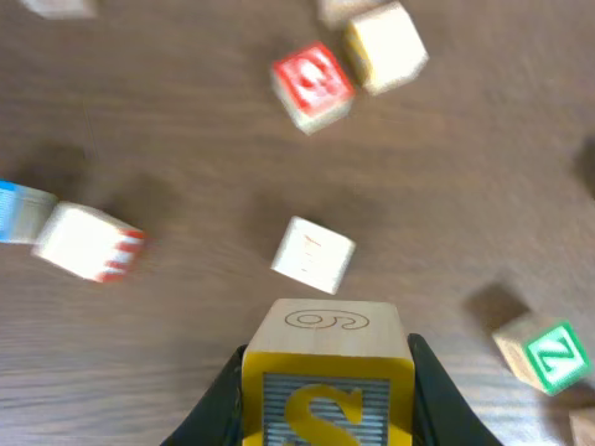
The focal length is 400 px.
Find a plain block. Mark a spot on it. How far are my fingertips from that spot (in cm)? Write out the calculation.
Where the fingertips would meet: pixel (317, 366), depth ≈ 9.5 cm
Plain block: pixel (311, 253), depth ≈ 21.0 cm
Ahead = object depth − fingertip depth = 21.0 − 9.5 = 11.5 cm
Right of the fingertips ≈ -0.4 cm
Down from the fingertips ≈ -1.8 cm
Distance = √(ahead² + right² + down²) = √(11.5² + (-0.4)² + (-1.8)²) = 11.6 cm
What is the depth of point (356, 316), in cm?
9.3
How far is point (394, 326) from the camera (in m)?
0.089
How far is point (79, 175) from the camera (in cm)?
23.5
